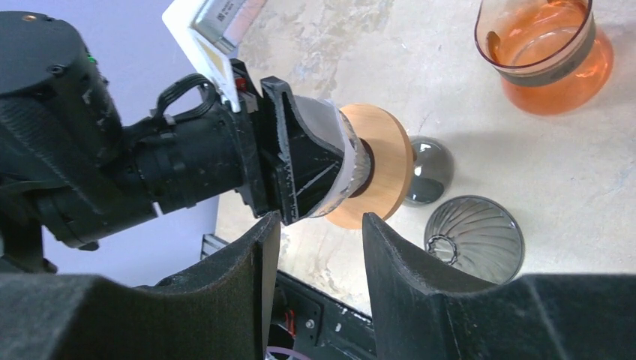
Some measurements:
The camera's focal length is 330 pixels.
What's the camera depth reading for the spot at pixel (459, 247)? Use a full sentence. From the lens, the spot at pixel (459, 247) is about 376 millimeters away.
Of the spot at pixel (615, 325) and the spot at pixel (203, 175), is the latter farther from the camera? Yes
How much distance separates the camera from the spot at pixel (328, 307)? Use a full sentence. The spot at pixel (328, 307) has a depth from the camera of 507 millimeters.
